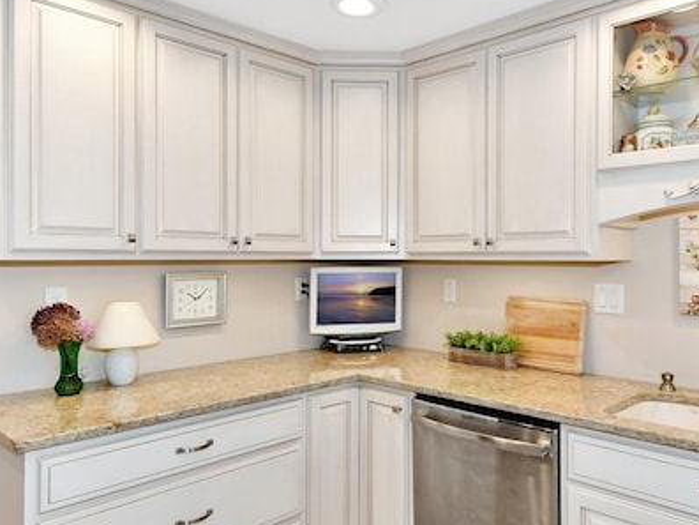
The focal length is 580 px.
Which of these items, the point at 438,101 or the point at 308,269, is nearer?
the point at 438,101

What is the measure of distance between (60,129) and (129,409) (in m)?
0.93

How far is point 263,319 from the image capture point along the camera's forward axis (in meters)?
2.85

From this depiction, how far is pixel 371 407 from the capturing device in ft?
7.72

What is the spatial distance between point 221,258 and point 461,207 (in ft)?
3.35

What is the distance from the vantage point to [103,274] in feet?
7.72

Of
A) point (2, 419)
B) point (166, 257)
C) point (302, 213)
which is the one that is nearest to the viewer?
point (2, 419)

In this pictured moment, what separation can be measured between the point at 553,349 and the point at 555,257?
1.48 feet

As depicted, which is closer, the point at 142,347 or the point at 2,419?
the point at 2,419

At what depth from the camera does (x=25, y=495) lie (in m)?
1.60

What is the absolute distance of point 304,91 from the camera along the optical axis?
2659 mm

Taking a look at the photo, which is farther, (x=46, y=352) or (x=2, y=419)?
(x=46, y=352)

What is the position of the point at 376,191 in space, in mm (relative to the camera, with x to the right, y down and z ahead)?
(133, -327, 2689)

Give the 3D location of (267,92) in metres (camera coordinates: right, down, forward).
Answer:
(-0.34, -0.73, 2.53)

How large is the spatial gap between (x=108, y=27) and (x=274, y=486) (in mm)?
1717

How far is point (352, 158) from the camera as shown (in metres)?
2.69

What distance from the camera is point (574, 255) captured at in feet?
6.86

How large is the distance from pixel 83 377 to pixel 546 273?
1.92 meters

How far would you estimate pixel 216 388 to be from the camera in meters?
2.18

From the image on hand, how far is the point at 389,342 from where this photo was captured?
310cm

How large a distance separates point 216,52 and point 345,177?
0.75 metres

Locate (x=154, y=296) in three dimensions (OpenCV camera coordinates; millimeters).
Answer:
(-808, 141, 2500)

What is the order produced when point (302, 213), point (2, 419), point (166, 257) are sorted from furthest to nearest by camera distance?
1. point (302, 213)
2. point (166, 257)
3. point (2, 419)
